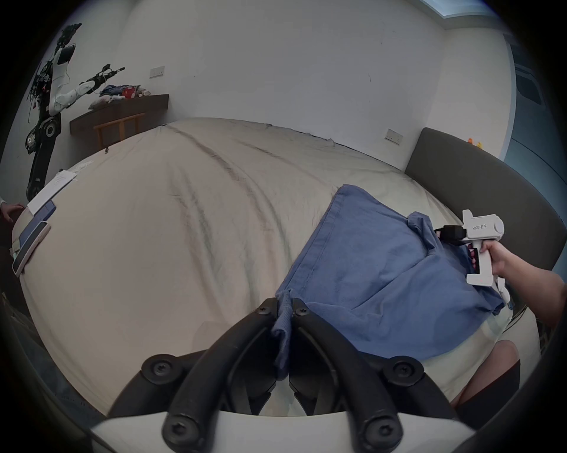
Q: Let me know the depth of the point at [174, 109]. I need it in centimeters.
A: 103.1 centimeters
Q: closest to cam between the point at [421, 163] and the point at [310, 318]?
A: The point at [310, 318]
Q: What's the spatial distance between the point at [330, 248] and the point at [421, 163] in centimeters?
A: 149.3 centimeters
